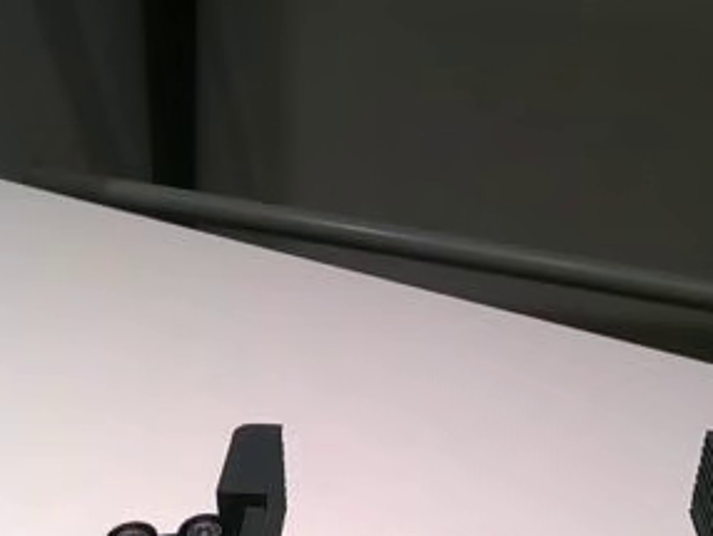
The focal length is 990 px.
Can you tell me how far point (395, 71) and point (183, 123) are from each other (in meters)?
0.25

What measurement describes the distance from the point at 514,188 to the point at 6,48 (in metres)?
0.45

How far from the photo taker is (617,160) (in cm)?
88.0

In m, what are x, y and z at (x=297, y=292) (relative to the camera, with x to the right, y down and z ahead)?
(-0.026, 0.012, 0.445)

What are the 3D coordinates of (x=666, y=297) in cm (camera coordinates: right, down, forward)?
(24.0, 2.3, 74.5)

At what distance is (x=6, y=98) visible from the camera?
77.6 cm

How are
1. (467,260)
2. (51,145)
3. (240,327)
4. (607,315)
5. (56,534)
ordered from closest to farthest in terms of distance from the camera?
(56,534) < (240,327) < (467,260) < (51,145) < (607,315)

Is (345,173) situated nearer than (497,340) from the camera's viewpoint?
No

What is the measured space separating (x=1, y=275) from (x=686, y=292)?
0.50 m

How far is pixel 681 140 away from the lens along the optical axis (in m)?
0.85

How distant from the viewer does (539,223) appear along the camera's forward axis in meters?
0.93

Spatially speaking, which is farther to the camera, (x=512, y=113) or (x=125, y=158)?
(x=125, y=158)

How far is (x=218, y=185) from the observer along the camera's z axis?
1026mm

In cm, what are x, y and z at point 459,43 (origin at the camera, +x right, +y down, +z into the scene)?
(9.2, -19.6, 87.2)

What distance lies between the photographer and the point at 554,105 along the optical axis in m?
0.87

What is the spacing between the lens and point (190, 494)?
0.33m

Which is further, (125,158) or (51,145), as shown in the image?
(125,158)

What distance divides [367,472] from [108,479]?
0.09 m

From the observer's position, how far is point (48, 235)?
47.9 cm

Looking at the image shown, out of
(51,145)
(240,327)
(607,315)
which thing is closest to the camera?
(240,327)

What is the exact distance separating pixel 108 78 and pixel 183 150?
133 millimetres

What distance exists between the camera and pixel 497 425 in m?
0.37

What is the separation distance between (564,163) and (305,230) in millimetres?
264
